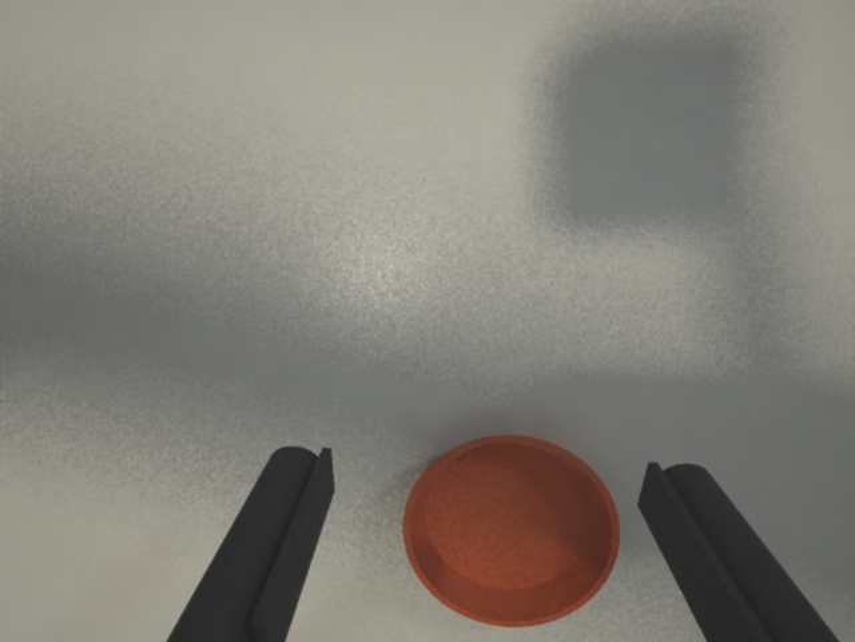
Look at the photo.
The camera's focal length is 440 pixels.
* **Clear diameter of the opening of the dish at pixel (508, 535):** 0.059 m
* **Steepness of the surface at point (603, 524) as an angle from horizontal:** 64 degrees
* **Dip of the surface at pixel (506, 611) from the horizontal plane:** 65 degrees
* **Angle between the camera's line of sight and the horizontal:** 78 degrees
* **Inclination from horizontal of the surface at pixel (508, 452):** 0 degrees
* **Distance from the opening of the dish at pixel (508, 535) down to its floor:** 0.008 m
